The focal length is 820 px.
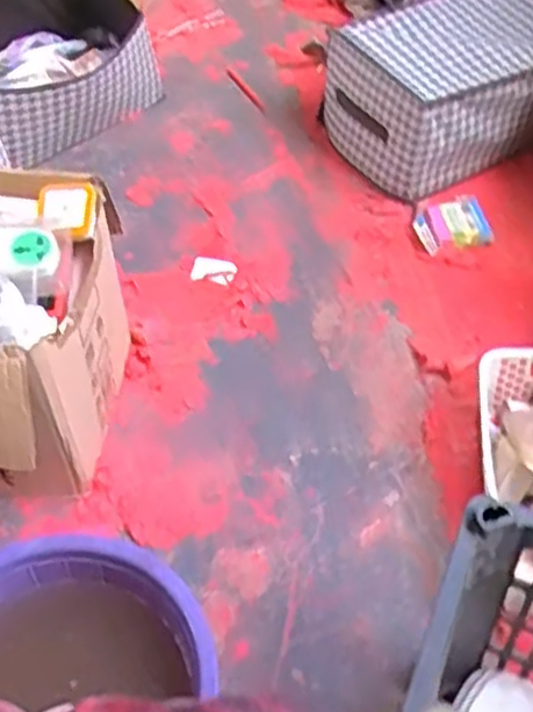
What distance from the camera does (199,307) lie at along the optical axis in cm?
116.8

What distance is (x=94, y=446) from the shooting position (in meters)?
0.983

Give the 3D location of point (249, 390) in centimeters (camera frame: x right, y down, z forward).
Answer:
(-2.3, 4.5, 106.9)

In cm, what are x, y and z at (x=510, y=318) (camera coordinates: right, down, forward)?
(33.5, -5.2, 113.2)

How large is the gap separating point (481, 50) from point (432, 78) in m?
0.129

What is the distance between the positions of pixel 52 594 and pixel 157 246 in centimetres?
59.2

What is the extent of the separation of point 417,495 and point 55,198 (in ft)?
1.744

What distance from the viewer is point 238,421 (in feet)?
3.383

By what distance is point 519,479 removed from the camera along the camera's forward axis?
34.34 inches

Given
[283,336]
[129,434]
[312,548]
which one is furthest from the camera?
[283,336]

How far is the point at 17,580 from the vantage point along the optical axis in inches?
31.80

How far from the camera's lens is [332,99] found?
4.549 feet

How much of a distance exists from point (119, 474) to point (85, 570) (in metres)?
0.185

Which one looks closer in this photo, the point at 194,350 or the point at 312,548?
the point at 312,548

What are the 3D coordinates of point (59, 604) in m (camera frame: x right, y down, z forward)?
(-0.204, 0.244, 0.823)

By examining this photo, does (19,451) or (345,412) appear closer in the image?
(19,451)

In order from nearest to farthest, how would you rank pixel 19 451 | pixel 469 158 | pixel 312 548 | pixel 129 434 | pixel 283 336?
pixel 19 451 → pixel 312 548 → pixel 129 434 → pixel 283 336 → pixel 469 158

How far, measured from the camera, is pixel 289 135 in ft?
4.994

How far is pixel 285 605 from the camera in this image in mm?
866

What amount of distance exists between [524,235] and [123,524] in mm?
745

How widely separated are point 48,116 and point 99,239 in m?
0.552

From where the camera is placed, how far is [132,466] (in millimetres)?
997
